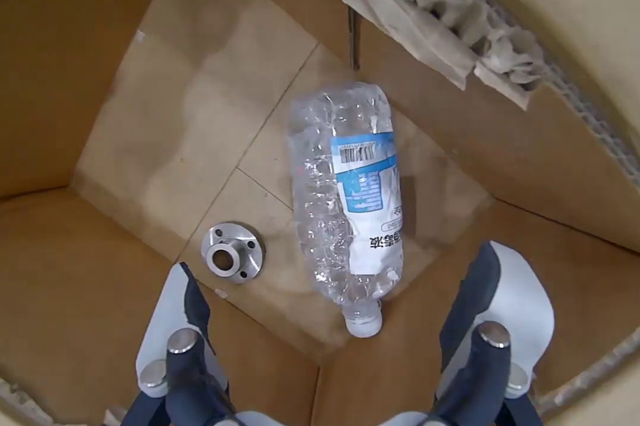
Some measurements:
Prompt: Set the gripper width for the small round silver metal flange at (233, 254): how wide is it, in inches?
Response: 2.2

Prompt: Find the distance between the small round silver metal flange at (233, 254) and the camera. Measure in inches.
Response: 9.6

